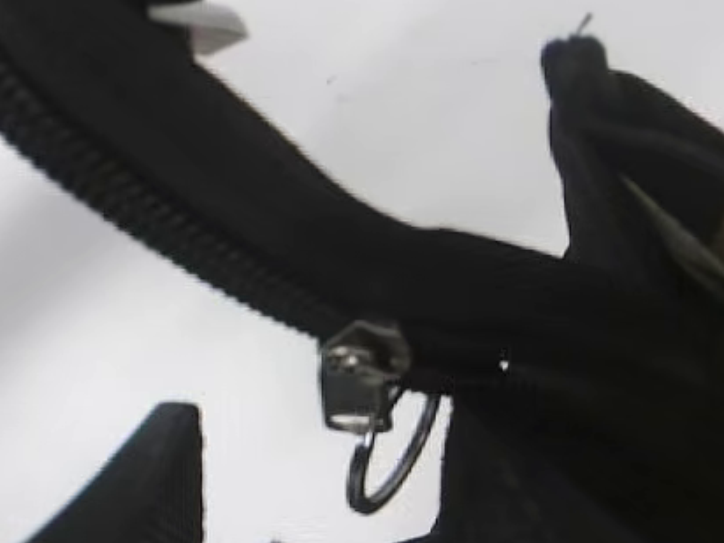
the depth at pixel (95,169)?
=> 9.2 cm
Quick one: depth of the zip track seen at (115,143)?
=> 9.2 cm
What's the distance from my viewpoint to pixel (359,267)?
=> 9.9 cm
